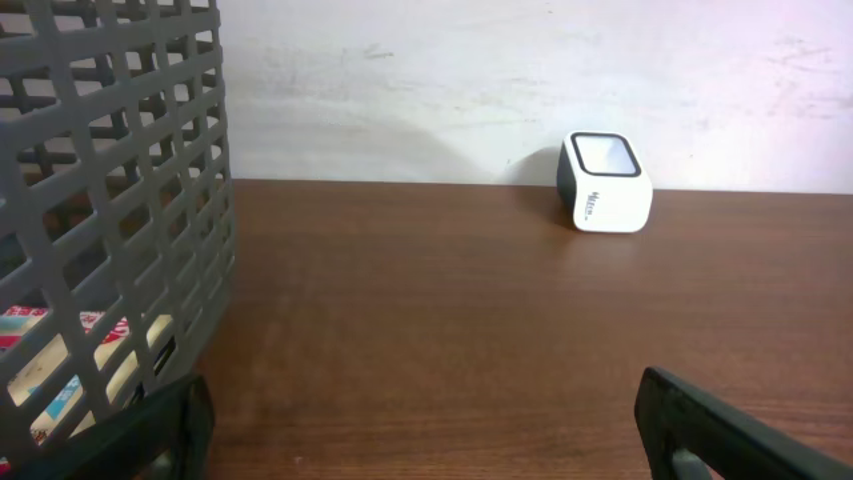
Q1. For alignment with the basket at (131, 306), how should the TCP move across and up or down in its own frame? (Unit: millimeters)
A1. Left by 142 millimetres / down by 47 millimetres

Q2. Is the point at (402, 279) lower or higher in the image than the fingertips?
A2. Higher

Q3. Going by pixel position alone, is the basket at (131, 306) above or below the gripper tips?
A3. Above

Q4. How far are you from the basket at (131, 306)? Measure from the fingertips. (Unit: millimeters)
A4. Around 180 millimetres

